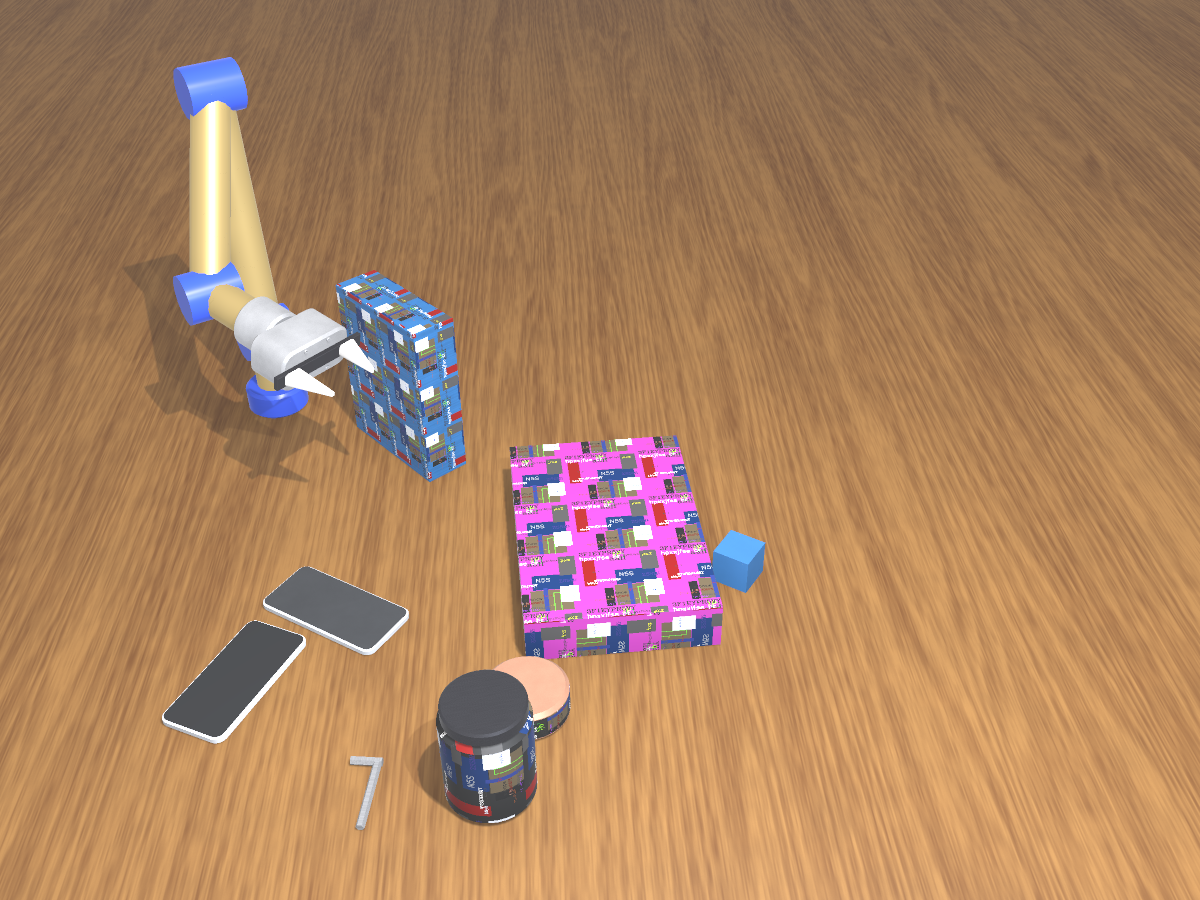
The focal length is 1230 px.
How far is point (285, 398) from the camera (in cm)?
160.9
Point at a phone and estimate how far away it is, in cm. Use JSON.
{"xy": [336, 610], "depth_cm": 131.9}
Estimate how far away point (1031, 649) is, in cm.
127.5
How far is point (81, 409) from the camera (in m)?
1.65
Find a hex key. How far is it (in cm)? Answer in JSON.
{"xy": [370, 785], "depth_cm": 113.3}
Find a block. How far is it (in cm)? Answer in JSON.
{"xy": [738, 561], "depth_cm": 132.8}
